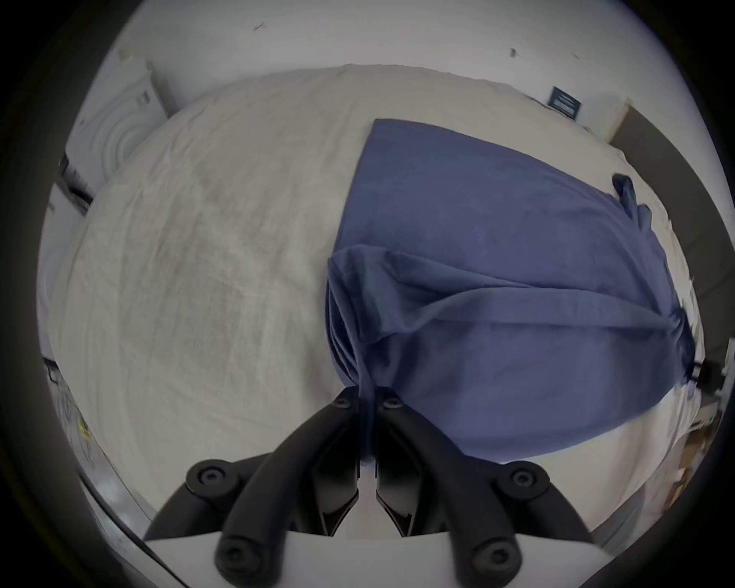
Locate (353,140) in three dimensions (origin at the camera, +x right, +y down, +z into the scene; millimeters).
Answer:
(-16, -169, 199)

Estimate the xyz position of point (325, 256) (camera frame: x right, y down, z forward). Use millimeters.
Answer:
(-30, -26, 148)

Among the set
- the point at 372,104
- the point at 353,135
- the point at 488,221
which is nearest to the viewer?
the point at 488,221

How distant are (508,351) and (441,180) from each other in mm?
151

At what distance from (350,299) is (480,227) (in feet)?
0.382

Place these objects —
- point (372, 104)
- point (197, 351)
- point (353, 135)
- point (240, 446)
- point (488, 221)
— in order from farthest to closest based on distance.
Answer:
point (372, 104) → point (353, 135) → point (488, 221) → point (197, 351) → point (240, 446)

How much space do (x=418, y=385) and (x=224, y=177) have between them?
27.7cm

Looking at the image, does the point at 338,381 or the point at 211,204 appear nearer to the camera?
the point at 338,381

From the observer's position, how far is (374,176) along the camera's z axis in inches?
6.83

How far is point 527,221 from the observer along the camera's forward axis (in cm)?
15.7

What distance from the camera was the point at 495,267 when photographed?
5.58 inches

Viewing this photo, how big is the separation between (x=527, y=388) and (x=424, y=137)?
0.851 feet

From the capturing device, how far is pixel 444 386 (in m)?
0.118

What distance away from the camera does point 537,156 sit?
0.682 feet

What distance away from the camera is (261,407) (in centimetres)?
11.3

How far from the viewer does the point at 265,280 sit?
0.467ft

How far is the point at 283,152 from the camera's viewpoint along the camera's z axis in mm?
196

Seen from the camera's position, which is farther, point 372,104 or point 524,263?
point 372,104

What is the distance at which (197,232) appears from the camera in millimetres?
162

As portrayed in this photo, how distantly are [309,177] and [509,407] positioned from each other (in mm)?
245

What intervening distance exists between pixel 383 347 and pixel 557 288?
152 millimetres

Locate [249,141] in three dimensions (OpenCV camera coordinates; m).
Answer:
(-0.161, -0.208, 0.216)

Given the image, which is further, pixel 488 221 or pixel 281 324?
pixel 488 221
